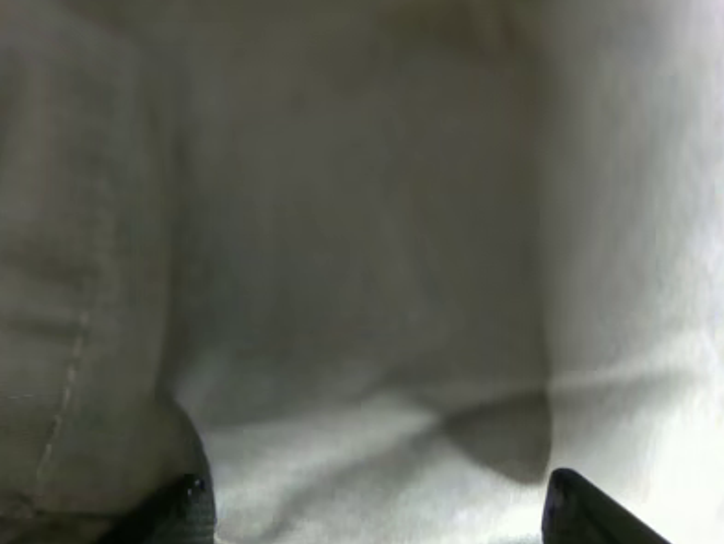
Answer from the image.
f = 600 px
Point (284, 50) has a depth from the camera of 10.7 cm.
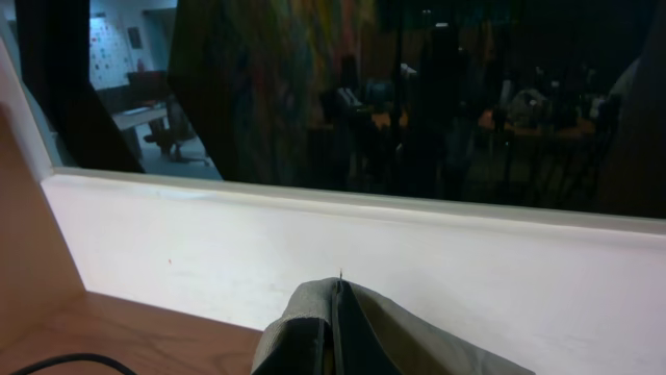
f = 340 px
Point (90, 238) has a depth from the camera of 89.9 cm.
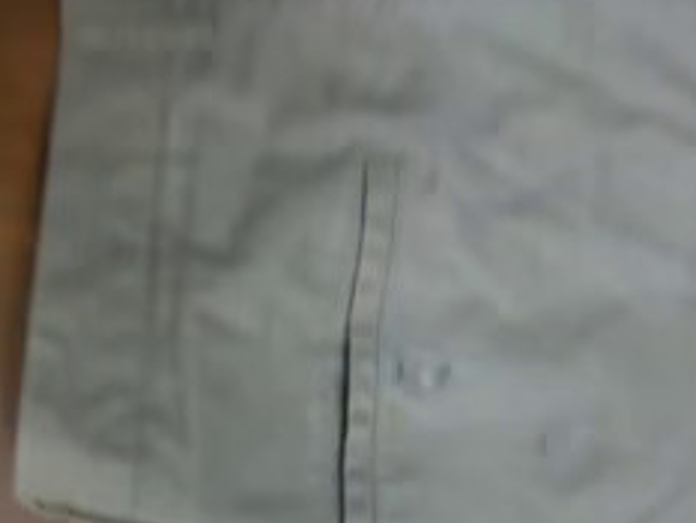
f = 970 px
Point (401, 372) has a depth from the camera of 34.7 cm.
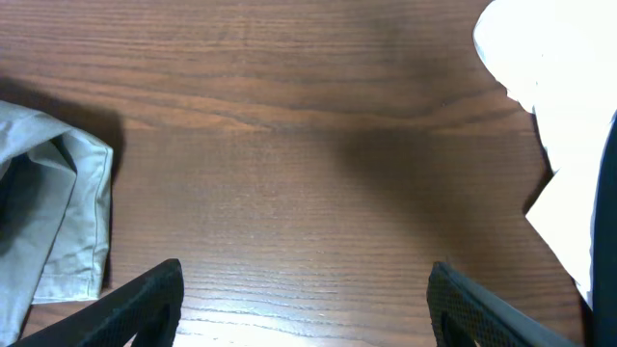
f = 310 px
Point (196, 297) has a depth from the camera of 25.0 cm.
